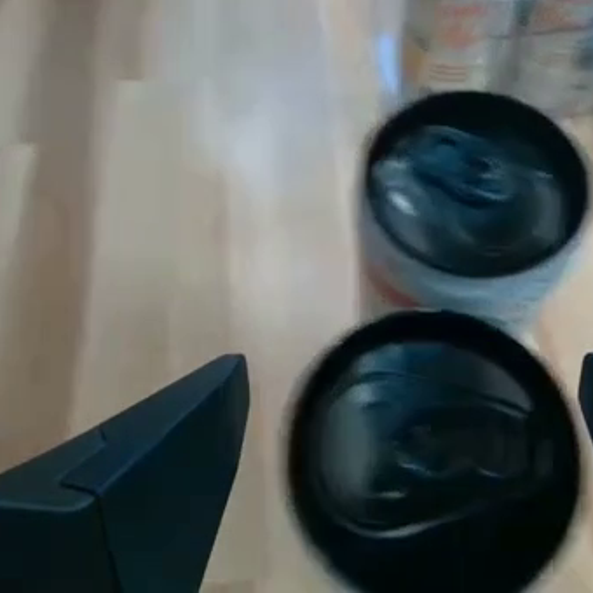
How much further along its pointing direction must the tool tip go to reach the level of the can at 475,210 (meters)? 0.032 meters
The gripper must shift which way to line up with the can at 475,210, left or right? right
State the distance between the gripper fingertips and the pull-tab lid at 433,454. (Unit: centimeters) 1.4 centimeters
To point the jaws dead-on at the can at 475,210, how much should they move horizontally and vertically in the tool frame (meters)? 0.014 meters to the right and 0.025 meters up
